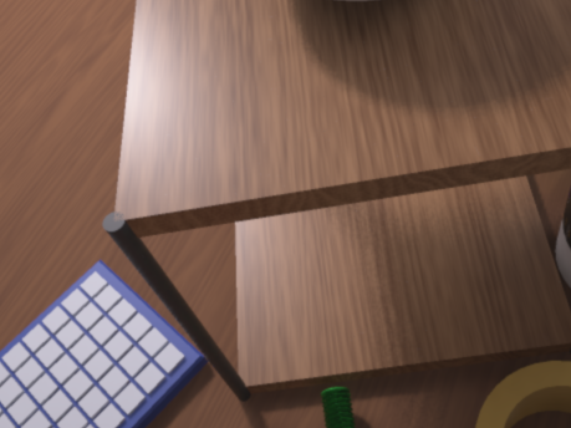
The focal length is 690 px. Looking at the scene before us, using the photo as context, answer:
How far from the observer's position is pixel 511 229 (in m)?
0.502

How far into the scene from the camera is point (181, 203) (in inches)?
11.72

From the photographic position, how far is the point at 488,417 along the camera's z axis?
405mm

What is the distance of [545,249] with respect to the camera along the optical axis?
1.602ft

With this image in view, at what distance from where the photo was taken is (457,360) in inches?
18.23

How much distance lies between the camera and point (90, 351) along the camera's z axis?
1.690 ft

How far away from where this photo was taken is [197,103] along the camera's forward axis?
12.91 inches

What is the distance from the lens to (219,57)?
34.2 cm

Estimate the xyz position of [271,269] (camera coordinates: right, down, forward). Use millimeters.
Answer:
(-10, 42, 524)

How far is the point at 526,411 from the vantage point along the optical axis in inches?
17.19
